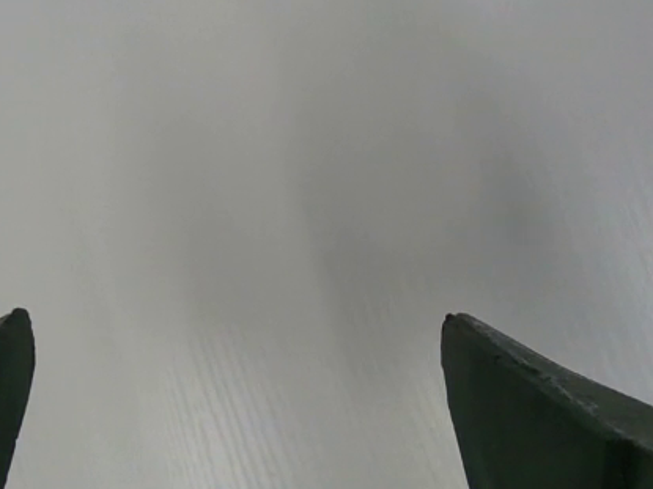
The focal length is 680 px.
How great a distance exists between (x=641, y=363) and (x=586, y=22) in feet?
0.351

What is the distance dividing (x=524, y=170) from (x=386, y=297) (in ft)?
0.207

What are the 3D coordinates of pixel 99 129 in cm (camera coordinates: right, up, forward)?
(-9.9, 5.0, 28.7)

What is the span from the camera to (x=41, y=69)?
299mm

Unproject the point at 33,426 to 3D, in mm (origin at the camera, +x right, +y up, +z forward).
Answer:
(-135, -84, 301)

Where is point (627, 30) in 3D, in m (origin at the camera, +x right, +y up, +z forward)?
(0.091, 0.066, 0.217)

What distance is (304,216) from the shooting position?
25.5cm

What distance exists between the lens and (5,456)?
12.6cm

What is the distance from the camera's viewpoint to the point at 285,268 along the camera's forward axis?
0.844 feet

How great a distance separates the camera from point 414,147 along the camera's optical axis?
240 mm

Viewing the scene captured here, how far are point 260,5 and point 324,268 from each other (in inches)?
4.12

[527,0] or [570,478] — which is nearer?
[570,478]

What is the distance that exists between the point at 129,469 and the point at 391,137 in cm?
17.5

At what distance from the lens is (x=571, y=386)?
0.106 meters

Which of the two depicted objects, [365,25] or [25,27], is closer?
[365,25]

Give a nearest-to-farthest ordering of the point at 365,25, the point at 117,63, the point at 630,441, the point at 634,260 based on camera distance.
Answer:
the point at 630,441 → the point at 634,260 → the point at 365,25 → the point at 117,63

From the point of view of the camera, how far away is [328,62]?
25.1cm

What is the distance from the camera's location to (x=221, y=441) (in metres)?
0.268

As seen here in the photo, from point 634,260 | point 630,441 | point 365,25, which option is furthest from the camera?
point 365,25

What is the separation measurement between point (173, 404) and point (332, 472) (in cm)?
7.1

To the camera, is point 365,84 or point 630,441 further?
point 365,84

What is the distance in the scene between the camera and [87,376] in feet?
0.954
